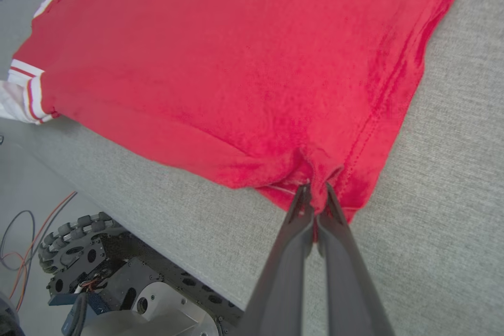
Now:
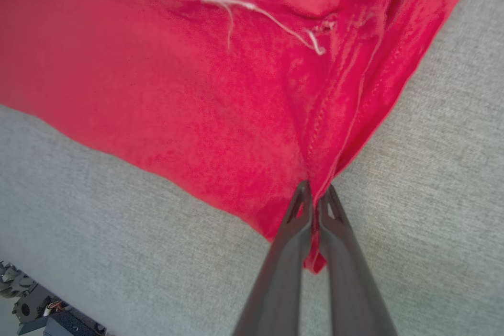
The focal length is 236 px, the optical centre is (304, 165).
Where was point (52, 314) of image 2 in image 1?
[82, 292]
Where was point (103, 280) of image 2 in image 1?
[178, 176]
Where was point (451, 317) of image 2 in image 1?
out of view
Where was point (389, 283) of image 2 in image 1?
[449, 144]
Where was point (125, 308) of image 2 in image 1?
[193, 203]
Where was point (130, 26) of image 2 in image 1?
out of view
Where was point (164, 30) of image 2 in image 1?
out of view
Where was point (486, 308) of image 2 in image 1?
out of view
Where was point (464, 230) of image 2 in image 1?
out of view
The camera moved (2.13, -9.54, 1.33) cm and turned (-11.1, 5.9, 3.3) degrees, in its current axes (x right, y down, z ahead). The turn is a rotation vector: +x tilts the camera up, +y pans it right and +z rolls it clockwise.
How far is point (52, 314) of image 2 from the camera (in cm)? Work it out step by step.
Same point in image 1: (82, 292)
Lens distortion: too large to triangulate
Depth ≈ 42.2 cm
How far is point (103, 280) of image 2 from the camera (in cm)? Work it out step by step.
Same point in image 1: (178, 176)
Lens distortion: too large to triangulate
Depth ≈ 15.1 cm
